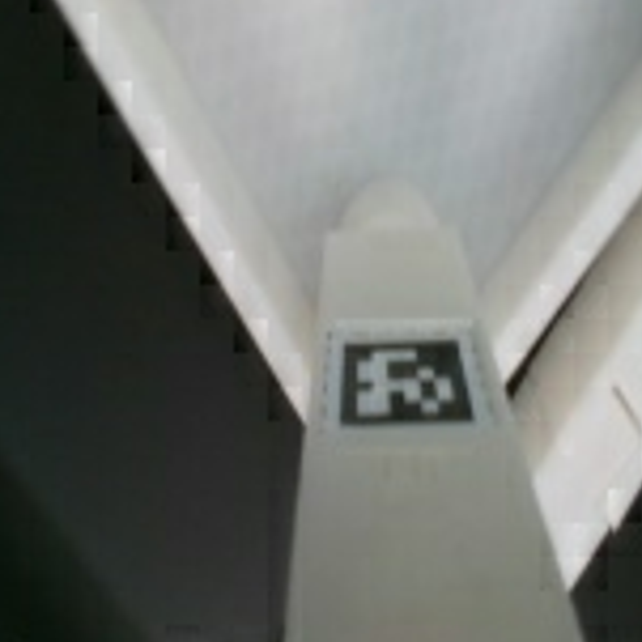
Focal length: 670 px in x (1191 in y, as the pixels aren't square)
* **the surface at (189,457) minus the surface at (588,380) depth:** 1.6 inches
* **range to the surface at (627,265):** 6.7 inches
* **the surface at (70,474) → the surface at (189,457) length:** 1.4 inches
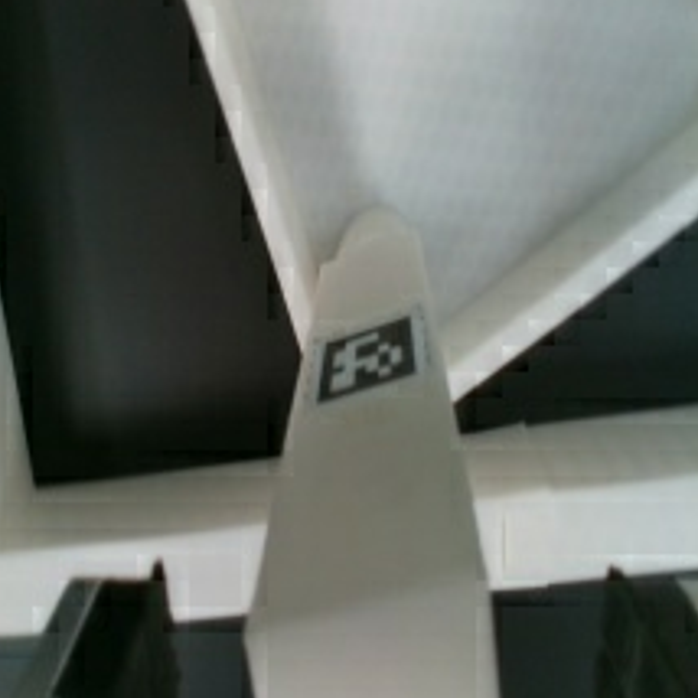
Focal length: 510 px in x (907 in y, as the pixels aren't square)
* **the surface at (471,92) minus the surface at (451,516) depth:** 4.2 inches
* **range to the surface at (683,490):** 7.1 inches
* **the surface at (520,393) → the surface at (419,637) length:** 5.8 inches
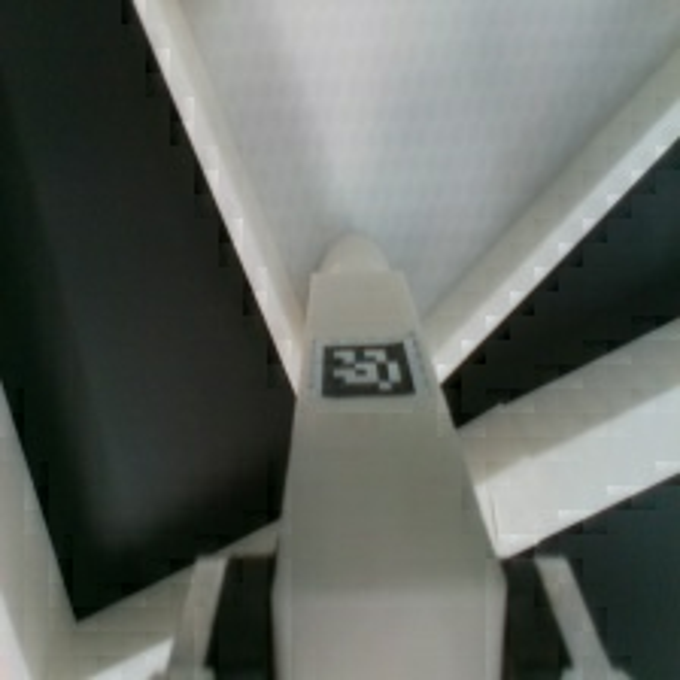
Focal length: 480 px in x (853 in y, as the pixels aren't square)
* **range to the surface at (135,86):** 7.3 inches
* **the surface at (632,572) → the surface at (204,74) length:** 9.0 inches
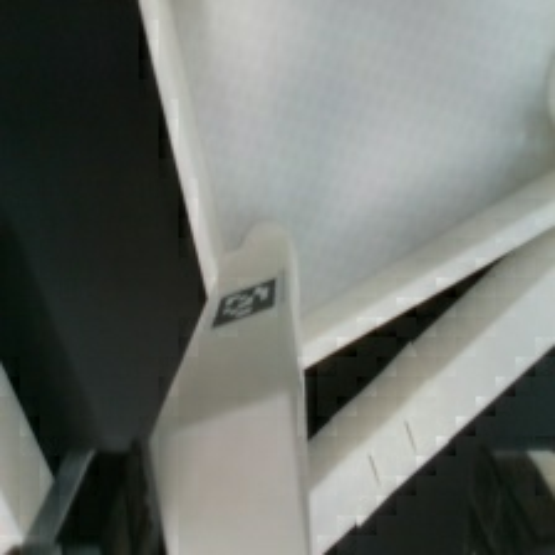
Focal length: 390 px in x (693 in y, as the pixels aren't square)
* **range to the surface at (122,323):** 8.6 inches
* **the surface at (122,323) → the surface at (276,296) length:** 5.2 inches
